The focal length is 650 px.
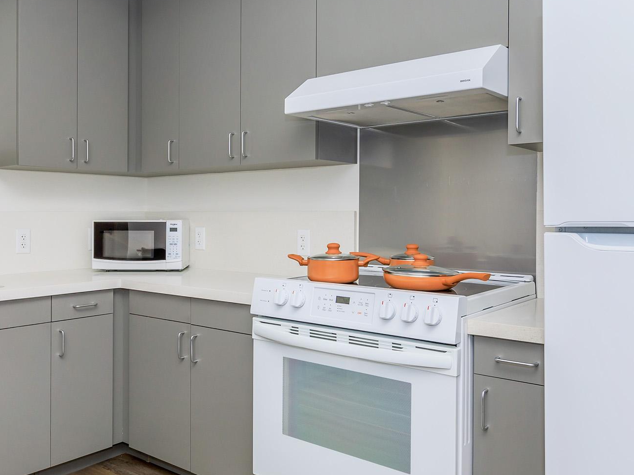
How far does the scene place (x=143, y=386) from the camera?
290cm

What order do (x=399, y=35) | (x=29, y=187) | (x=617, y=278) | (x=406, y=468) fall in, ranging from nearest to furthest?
(x=617, y=278)
(x=406, y=468)
(x=399, y=35)
(x=29, y=187)

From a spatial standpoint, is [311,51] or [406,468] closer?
[406,468]

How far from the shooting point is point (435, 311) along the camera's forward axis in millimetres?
1897

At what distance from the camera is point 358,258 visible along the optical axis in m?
2.33

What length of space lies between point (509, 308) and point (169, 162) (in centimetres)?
183

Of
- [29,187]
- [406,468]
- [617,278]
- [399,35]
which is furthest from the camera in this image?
[29,187]

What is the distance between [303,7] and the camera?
8.75ft

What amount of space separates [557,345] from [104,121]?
7.94ft

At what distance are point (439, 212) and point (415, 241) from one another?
160 millimetres

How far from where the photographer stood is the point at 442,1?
229 cm

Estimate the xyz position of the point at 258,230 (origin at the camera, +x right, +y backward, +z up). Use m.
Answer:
(-0.29, -3.21, 0.04)

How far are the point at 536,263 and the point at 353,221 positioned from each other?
0.79m

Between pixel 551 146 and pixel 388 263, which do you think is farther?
pixel 388 263

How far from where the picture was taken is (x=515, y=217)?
7.98ft

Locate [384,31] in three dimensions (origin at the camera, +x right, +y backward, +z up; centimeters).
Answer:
(25, -243, 78)

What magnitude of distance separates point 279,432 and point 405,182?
3.67 feet

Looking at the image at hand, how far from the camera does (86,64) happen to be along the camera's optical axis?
3109 mm

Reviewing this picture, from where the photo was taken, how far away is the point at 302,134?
2689mm

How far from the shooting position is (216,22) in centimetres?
298

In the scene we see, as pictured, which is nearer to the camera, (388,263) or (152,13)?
(388,263)

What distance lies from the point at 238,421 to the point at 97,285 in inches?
34.8

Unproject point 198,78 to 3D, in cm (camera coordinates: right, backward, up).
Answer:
(-58, -306, 77)
